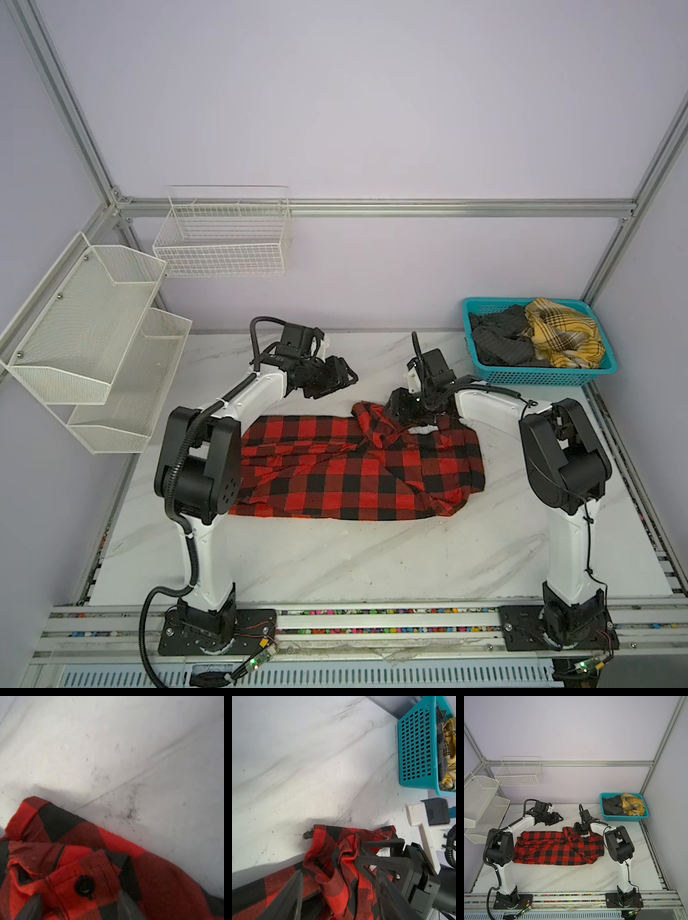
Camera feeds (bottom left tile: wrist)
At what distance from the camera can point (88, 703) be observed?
0.121 m

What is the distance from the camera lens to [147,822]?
11.2 centimetres

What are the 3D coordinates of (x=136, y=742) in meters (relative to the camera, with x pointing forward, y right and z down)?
(0.112, 0.015, -0.041)

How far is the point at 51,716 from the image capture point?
13.1cm

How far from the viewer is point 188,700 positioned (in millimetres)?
103

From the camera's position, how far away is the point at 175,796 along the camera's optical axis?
0.107 metres

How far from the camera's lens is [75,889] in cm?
9.1

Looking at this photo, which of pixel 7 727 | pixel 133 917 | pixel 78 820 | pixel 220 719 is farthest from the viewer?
pixel 7 727

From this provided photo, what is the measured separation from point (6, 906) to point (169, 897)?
0.332 feet

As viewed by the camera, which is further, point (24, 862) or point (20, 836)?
point (20, 836)

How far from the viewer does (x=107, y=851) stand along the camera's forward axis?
0.103m

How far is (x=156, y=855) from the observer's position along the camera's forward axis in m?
0.111

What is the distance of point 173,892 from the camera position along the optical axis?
0.094 m

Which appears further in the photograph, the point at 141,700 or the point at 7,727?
the point at 7,727

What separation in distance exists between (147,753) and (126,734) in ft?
0.064

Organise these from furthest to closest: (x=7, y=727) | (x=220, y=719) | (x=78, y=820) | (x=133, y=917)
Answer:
(x=7, y=727) > (x=78, y=820) > (x=220, y=719) > (x=133, y=917)

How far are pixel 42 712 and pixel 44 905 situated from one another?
0.483ft

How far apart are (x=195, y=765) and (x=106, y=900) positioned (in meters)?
0.090

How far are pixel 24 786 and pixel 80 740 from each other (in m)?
0.073

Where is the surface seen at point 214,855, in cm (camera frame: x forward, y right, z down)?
(10.2, 5.6, 2.5)

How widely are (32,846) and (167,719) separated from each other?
11.9cm

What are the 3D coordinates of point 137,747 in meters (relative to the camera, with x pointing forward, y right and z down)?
(0.112, 0.016, -0.038)
